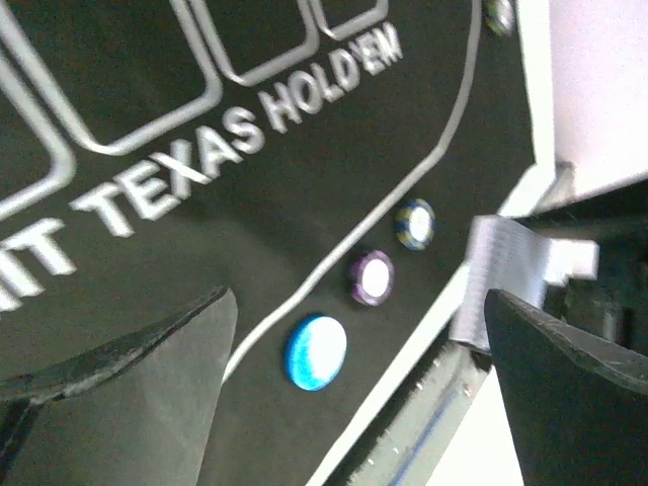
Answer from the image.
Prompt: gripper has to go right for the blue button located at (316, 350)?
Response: No

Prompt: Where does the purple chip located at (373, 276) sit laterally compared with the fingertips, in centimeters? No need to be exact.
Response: 1 centimeter to the right, approximately.

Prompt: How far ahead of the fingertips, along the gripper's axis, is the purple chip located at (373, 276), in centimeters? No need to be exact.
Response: Still 11 centimeters.

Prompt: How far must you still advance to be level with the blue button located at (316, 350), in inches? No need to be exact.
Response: Close to 2 inches.

